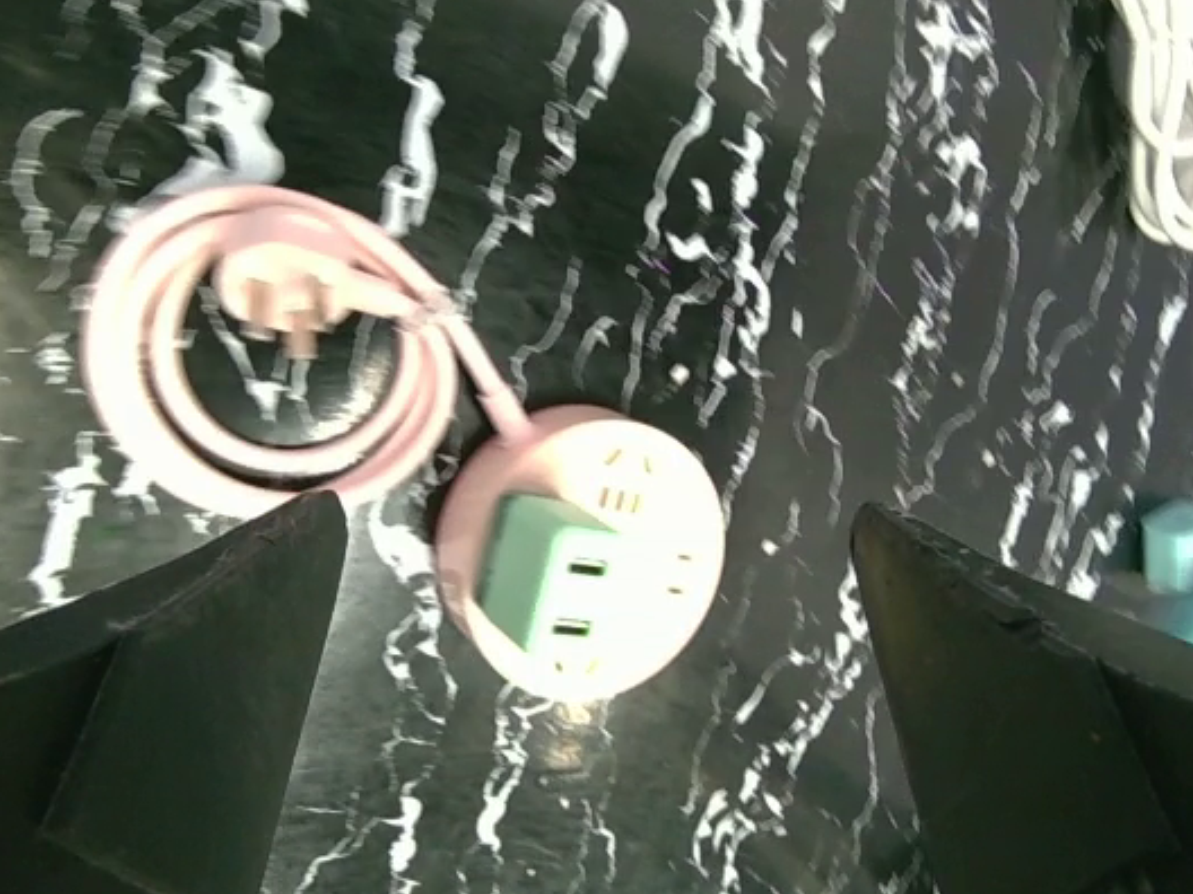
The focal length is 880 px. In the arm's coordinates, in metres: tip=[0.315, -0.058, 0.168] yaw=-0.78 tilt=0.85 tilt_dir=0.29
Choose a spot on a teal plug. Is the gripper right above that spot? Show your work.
Teal plug: at (550, 594)
Going straight down, the gripper lands at: (376, 410)
Offset right in the image ≈ 0.030 m
Offset up in the image ≈ -0.045 m
Image right, in the arm's axes = (cos(yaw), sin(yaw)) = (cos(-0.78), sin(-0.78)) = (0.711, -0.703)
Image up, in the arm's axes = (-sin(yaw), cos(yaw)) = (0.703, 0.711)
Move = offset right × image right + offset up × image up = 0.030 × (0.711, -0.703) + (-0.045) × (0.703, 0.711) = (-0.010, -0.053) m
Target = tip + move = (0.315, -0.058) + (-0.010, -0.053) = (0.305, -0.111) m
Distance to move = √((-0.010)² + (-0.053)²) = 0.054 m
Lined up (within 0.02 m)? 0.054 ≥ 0.02, so no
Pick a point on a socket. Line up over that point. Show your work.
Socket: at (624, 472)
Going straight down, the gripper lands at: (376, 410)
Offset right in the image ≈ 0.078 m
Offset up in the image ≈ -0.023 m
Image right, in the arm's axes = (cos(yaw), sin(yaw)) = (cos(-0.78), sin(-0.78)) = (0.711, -0.703)
Image up, in the arm's axes = (-sin(yaw), cos(yaw)) = (0.703, 0.711)
Move = offset right × image right + offset up × image up = 0.078 × (0.711, -0.703) + (-0.023) × (0.703, 0.711) = (0.039, -0.071) m
Target = tip + move = (0.315, -0.058) + (0.039, -0.071) = (0.354, -0.129) m
Distance to move = √(0.039² + (-0.071)²) = 0.081 m
Lined up before moving (within 0.02 m)? 0.081 ≥ 0.02, so no
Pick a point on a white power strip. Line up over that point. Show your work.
White power strip: at (1191, 168)
Going straight down, the gripper lands at: (376, 410)
Offset right in the image ≈ 0.394 m
Offset up in the image ≈ 0.102 m
Image right, in the arm's axes = (cos(yaw), sin(yaw)) = (cos(-0.78), sin(-0.78)) = (0.711, -0.703)
Image up, in the arm's axes = (-sin(yaw), cos(yaw)) = (0.703, 0.711)
Move = offset right × image right + offset up × image up = 0.394 × (0.711, -0.703) + 0.102 × (0.703, 0.711) = (0.352, -0.204) m
Target = tip + move = (0.315, -0.058) + (0.352, -0.204) = (0.667, -0.262) m
Distance to move = √(0.352² + (-0.204)²) = 0.407 m
Lined up before moving (within 0.02 m)? 0.407 ≥ 0.02, so no
